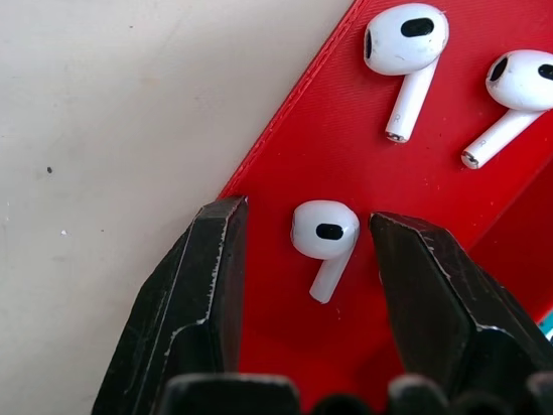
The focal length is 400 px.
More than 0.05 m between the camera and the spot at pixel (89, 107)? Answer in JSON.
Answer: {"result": true}
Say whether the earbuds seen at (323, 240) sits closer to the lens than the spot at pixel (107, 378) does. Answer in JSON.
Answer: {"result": false}
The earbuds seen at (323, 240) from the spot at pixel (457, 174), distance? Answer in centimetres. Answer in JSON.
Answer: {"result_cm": 4.1}
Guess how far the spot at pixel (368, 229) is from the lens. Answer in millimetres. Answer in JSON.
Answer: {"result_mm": 109}
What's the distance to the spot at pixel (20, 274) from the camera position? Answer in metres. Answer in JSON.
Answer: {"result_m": 0.104}
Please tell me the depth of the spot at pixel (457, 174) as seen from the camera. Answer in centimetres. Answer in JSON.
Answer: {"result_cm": 10.4}
